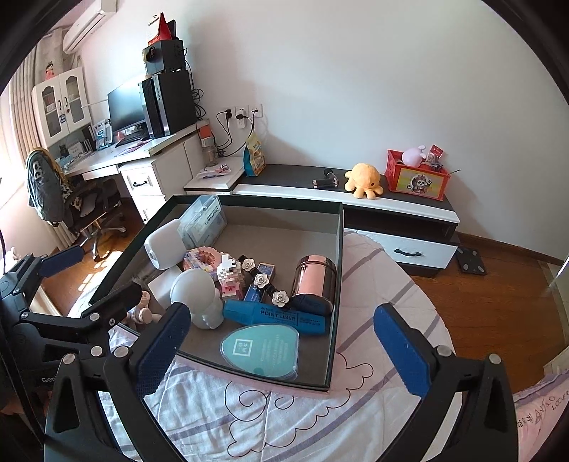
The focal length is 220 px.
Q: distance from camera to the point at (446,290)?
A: Approximately 98.2 cm
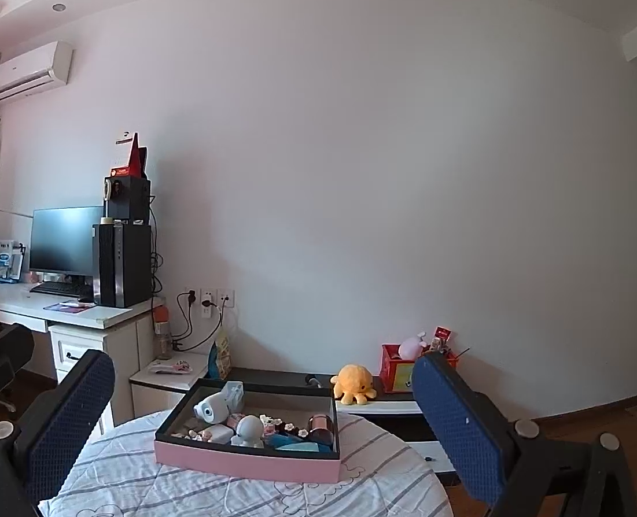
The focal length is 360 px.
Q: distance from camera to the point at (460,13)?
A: Approximately 161.7 cm
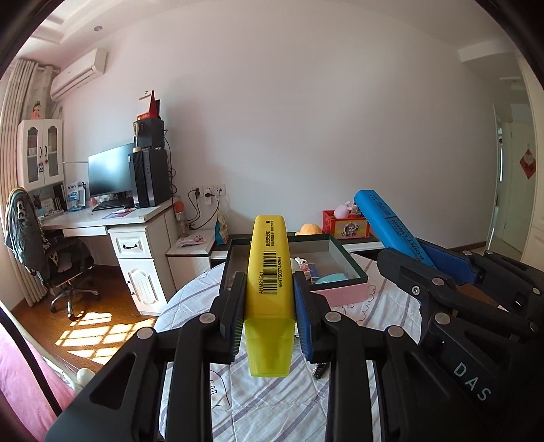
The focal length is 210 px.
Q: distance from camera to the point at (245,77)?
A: Approximately 127.4 cm
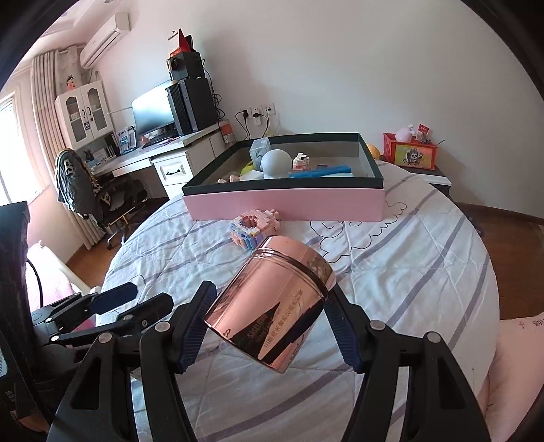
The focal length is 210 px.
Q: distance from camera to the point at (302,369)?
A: Approximately 12.8 cm
